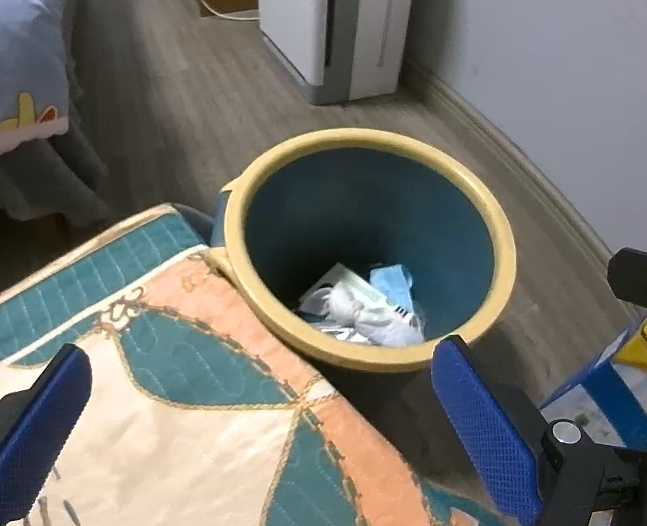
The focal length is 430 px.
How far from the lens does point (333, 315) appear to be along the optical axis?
0.464 m

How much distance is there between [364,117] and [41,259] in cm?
72.2

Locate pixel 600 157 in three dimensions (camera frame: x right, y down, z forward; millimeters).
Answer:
(475, -162, 594)

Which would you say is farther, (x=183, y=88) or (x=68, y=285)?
(x=183, y=88)

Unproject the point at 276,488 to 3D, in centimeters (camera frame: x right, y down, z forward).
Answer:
(-2.7, 15.3, 25.7)

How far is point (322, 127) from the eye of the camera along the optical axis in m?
0.873

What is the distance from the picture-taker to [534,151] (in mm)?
731

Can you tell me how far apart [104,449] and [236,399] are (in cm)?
10.5

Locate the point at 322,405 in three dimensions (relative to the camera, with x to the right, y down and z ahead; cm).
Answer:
(0.1, 10.1, 29.1)

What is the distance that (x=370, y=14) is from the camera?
77.7 cm

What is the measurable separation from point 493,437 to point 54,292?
1.183ft

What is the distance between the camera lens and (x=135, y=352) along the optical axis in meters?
0.303

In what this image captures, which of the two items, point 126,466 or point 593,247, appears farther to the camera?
point 593,247

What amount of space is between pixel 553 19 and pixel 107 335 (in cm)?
77.9

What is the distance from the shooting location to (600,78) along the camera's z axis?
533mm

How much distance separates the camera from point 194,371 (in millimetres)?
300

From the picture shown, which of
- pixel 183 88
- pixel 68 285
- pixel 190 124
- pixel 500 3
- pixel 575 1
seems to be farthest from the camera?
pixel 183 88

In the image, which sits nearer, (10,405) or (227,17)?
(10,405)

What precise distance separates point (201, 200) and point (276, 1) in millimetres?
559

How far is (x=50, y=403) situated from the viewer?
77 millimetres

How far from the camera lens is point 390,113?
929mm

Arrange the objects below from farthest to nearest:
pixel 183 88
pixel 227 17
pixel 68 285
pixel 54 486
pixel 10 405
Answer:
pixel 227 17 → pixel 183 88 → pixel 68 285 → pixel 54 486 → pixel 10 405

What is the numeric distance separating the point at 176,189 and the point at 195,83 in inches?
15.24
